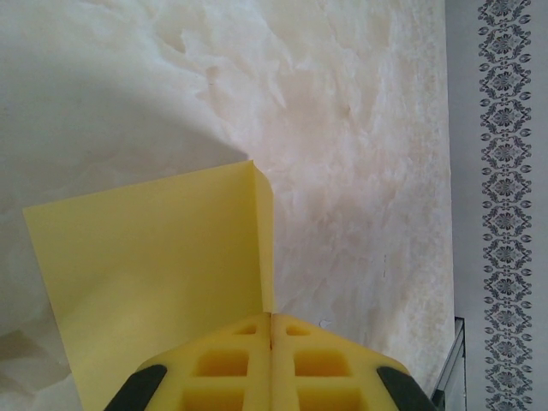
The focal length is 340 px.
estimated 3D distance, pixel (260, 44) to the paper seen at (145, 274)	0.13 meters
additional distance pixel (372, 297) beyond the paper seen at (145, 274)	0.17 meters
pixel (15, 316) distance to camera	0.09 meters
pixel (503, 390) z-depth	0.62 meters
camera range to pixel (292, 48)	0.20 meters
